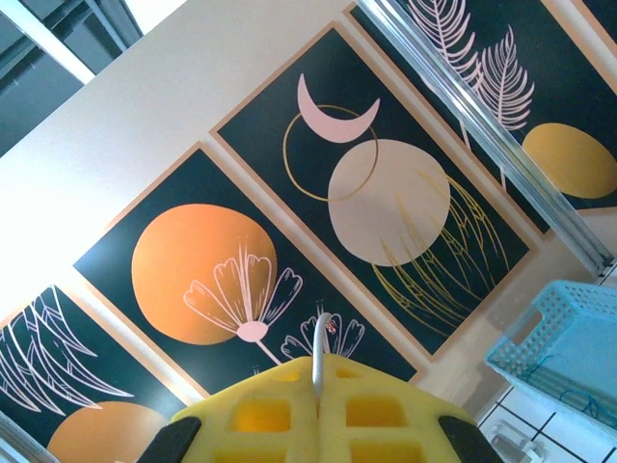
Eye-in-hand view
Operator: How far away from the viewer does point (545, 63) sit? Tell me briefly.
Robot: The distance between the lens and point (545, 63) is 58.1 cm.
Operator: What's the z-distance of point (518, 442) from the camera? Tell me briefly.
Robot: Point (518, 442) lies at roughly 59.7 cm from the camera.
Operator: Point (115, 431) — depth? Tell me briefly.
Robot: The z-distance from the camera to point (115, 431) is 67.8 cm.
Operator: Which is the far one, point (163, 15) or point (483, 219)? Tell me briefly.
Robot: Of point (163, 15) and point (483, 219), the one farther from the camera is point (163, 15).
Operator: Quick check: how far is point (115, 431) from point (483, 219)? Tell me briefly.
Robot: Taking depth into account, point (115, 431) and point (483, 219) are 81.5 cm apart.
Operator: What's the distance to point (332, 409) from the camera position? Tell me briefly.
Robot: In camera coordinates, point (332, 409) has a depth of 6.6 cm.
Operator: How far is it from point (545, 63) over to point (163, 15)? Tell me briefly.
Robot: From point (545, 63) to point (163, 15) it is 268.9 cm.
